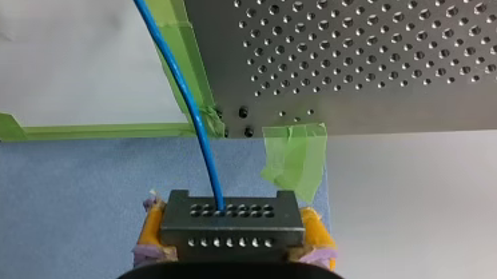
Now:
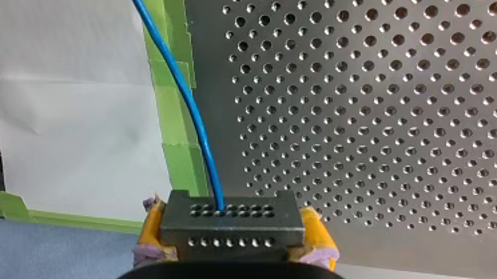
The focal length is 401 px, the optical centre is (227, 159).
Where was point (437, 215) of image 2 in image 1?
[456, 65]
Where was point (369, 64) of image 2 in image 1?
out of view
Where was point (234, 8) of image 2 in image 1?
out of view
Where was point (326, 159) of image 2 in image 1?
[334, 18]
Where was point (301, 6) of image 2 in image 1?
out of view
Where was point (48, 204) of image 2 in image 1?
[41, 119]
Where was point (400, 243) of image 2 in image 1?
[415, 103]
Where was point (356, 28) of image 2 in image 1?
out of view
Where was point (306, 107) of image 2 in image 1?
out of view
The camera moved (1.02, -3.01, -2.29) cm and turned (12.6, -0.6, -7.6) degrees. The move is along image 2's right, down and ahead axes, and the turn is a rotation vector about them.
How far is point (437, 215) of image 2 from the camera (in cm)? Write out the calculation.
In image 1: (456, 65)
Lens distortion: small
Corrected for the turn = (456, 65) rotated by (-12.6, 0.6, 7.6) degrees = (462, 185)
Disparity in y = 185 - 215 = -30 px
Pixels from centre = 185 - 159 = 26 px
Depth = (focal length × move down - pixels from centre × move ahead) / disparity = (401 × (-3.01) - 26 × (-2.29)) / (-30) = (-1207.01 - (-59.54)) / (-30) = -1147.47 / (-30) = 38.2 cm
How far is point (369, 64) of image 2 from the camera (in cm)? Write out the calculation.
In image 1: out of view, so can't triangulate
Depth ≈ 32.3 cm
